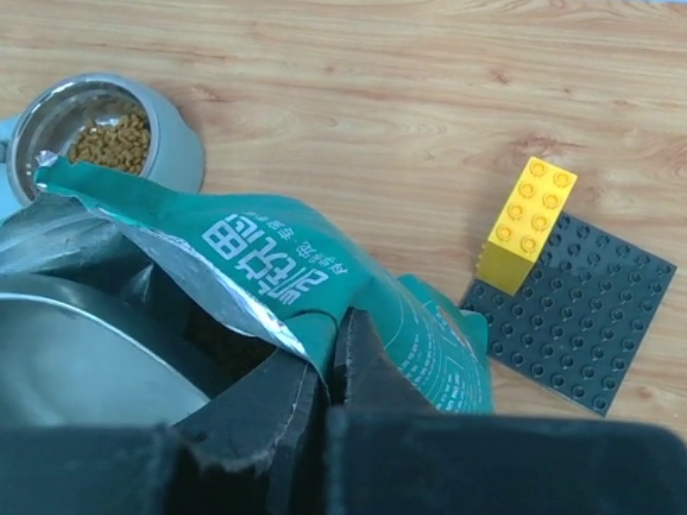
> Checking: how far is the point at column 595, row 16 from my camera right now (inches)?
Close to 20.2 in.
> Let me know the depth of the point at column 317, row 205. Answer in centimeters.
I'd say 50.8 cm.
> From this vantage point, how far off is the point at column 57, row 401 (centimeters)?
Roughly 16.5 cm.
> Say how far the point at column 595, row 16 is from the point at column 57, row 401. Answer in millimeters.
523 mm
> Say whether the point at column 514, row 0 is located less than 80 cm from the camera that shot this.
yes
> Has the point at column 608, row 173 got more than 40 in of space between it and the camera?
no
